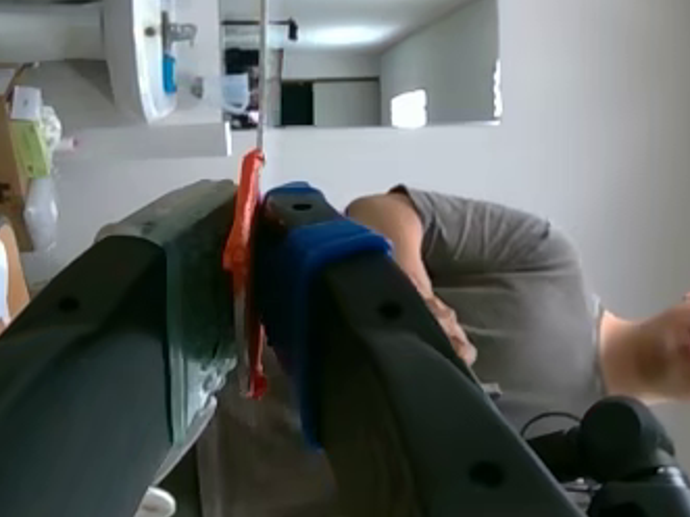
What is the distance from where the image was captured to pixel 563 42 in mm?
2585

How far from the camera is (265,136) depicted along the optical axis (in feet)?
8.35

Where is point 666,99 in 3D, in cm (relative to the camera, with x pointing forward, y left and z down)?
(263.7, -104.8, -52.3)

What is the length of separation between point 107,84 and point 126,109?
0.17 metres

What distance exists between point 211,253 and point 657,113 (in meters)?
2.79

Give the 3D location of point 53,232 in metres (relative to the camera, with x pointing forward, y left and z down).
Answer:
(2.225, 0.803, -0.073)

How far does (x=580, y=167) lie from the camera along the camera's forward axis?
8.681 ft

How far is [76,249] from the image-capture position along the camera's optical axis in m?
2.35

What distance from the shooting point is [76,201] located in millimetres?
2319

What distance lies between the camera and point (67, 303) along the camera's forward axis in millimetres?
80

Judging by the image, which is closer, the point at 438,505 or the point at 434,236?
the point at 438,505

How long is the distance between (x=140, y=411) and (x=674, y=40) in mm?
2849

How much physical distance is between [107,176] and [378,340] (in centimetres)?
235.4

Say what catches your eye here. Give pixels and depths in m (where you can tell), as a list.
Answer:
- thin red strip (247, 276)
- person (484, 297): 1.032 m

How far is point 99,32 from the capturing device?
2.19 meters

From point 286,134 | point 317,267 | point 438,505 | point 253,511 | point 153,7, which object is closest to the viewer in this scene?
point 438,505

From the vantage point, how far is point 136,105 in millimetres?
2156

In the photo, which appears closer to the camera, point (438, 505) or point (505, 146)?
point (438, 505)
